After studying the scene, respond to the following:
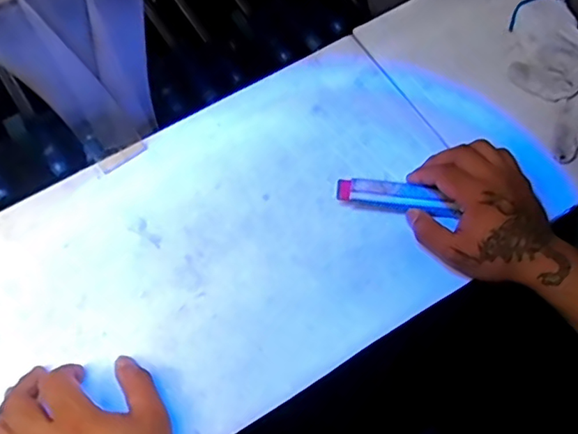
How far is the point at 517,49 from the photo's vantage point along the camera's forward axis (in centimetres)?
59.1

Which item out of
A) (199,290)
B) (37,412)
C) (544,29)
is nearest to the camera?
(37,412)

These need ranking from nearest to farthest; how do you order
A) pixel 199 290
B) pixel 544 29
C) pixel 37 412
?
pixel 37 412, pixel 199 290, pixel 544 29

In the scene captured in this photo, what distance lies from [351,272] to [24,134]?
1.289 ft

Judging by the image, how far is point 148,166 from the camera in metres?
0.565

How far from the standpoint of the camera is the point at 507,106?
57.4 cm

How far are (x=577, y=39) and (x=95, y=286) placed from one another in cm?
52.3

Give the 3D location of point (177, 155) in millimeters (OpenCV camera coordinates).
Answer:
(-109, -61, 571)

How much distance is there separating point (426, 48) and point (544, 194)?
20.5 cm

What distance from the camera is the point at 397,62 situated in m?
0.602

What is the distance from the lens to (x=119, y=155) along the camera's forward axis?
569mm

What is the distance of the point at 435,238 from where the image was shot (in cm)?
49.0

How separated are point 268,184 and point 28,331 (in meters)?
0.250

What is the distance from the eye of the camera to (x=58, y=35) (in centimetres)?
45.8

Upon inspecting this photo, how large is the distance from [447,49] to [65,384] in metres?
0.491

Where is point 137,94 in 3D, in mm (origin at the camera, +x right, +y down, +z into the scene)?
(-142, -116, 556)

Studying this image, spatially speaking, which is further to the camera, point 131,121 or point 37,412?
point 131,121

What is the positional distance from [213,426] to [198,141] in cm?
27.7

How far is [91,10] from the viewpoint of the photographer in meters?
0.448

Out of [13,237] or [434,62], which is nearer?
[13,237]

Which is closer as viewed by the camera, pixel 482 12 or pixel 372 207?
pixel 372 207

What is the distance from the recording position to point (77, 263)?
53.0 centimetres

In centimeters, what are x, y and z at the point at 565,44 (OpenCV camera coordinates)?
(28.3, -17.6, 55.3)
